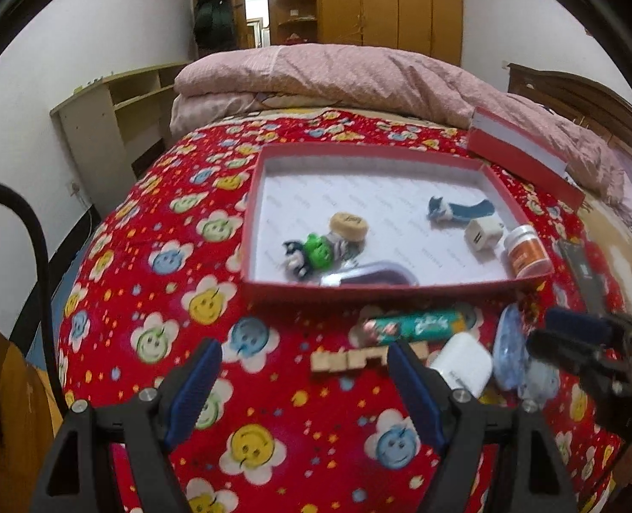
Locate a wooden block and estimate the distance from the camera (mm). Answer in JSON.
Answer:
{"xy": [353, 360], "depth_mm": 147}

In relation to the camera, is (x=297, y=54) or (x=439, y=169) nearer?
(x=439, y=169)

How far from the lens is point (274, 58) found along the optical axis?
2.030 ft

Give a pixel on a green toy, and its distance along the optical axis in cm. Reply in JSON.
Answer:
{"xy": [314, 248], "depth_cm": 18.8}

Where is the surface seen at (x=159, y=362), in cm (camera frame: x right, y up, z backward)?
(-10.8, -7.2, -14.6)

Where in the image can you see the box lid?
[522, 152]

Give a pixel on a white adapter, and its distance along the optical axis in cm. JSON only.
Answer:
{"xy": [462, 365], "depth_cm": 13.5}

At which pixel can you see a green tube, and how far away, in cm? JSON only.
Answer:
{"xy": [416, 324], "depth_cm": 16.3}

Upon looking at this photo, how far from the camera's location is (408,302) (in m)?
0.18

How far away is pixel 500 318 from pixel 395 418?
114mm

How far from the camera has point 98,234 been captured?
25.1 centimetres

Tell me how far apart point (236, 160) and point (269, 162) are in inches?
3.62

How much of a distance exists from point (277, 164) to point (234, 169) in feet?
0.22

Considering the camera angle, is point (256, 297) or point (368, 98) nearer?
point (256, 297)

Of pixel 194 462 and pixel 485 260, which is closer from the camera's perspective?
pixel 194 462

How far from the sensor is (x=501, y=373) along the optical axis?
13.0 centimetres

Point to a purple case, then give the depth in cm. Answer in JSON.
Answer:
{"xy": [373, 275], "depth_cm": 18.0}

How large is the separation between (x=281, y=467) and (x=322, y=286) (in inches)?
4.47

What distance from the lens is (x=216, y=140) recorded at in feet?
1.39

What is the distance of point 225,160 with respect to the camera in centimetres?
33.5

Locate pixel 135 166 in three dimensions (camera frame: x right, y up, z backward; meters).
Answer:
(-1.269, 0.671, -1.460)

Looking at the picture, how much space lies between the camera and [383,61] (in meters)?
0.62

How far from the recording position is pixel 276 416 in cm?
13.4
